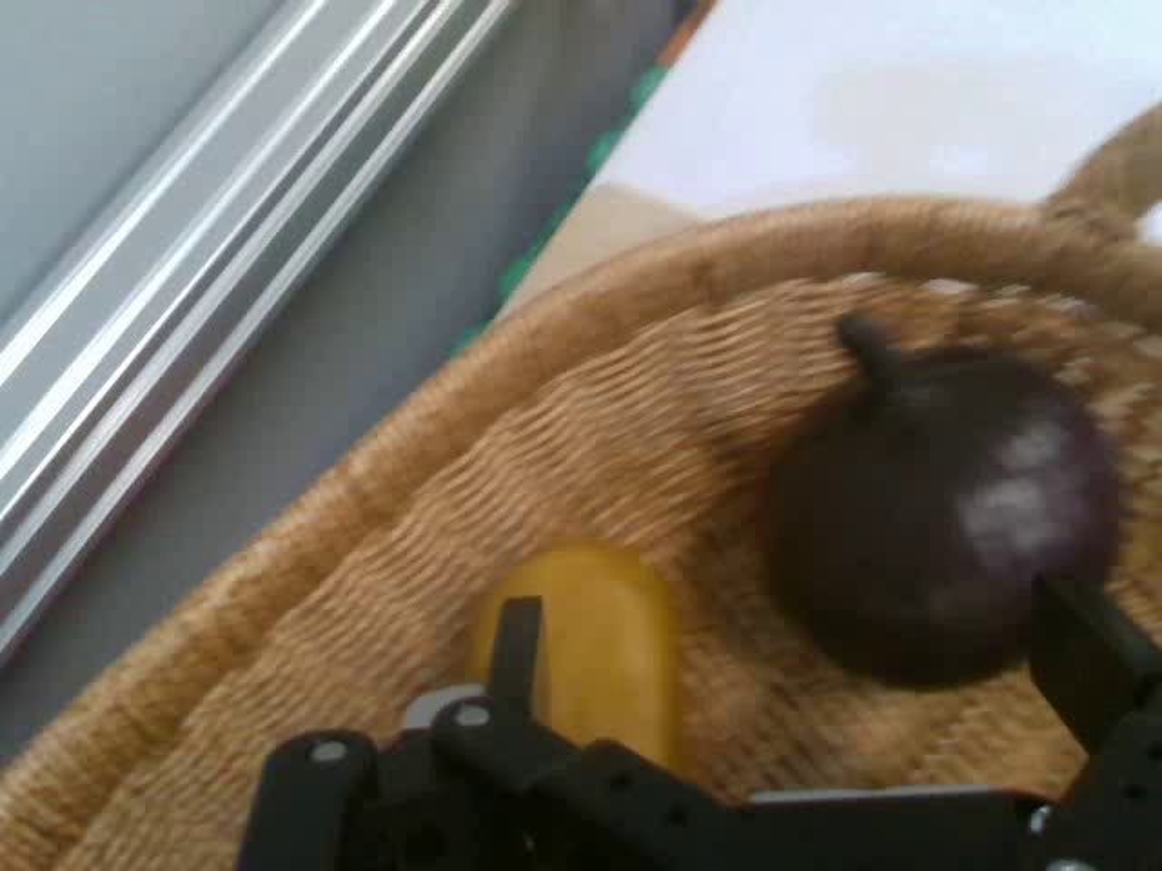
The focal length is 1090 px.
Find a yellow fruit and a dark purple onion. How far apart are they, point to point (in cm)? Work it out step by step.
Yellow fruit: pixel (590, 663), depth ~ 22.9 cm
Dark purple onion: pixel (943, 518), depth ~ 22.2 cm
Offset in the image plane ~ 7.7 cm
Depth offset = 22.9 - 22.2 = 0.7 cm
Straight-line distance = sqrt(offset in the image plane**2 + depth offset**2) = sqrt(7.7**2 + 0.7**2) = 7.7 cm
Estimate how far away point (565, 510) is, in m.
0.277
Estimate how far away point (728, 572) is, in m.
0.291
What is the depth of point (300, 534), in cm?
24.7
